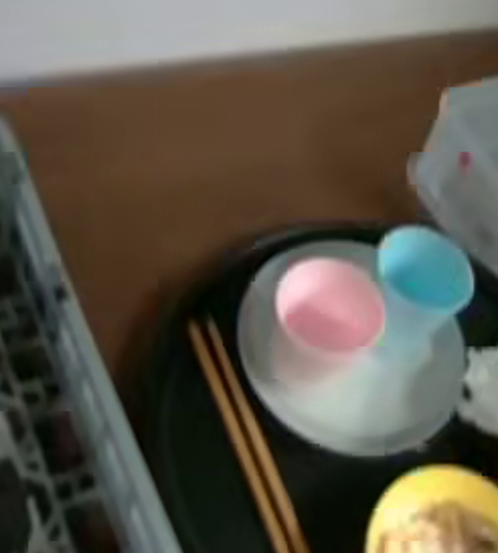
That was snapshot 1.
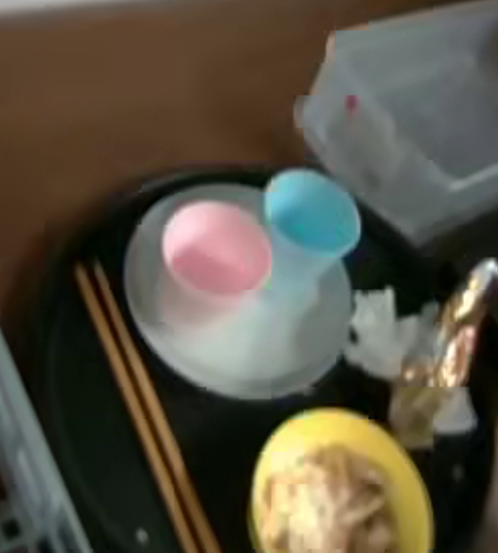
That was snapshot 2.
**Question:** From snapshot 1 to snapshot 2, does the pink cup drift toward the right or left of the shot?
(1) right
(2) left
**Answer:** 2

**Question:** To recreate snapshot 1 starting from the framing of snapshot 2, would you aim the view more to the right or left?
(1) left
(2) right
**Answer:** 1

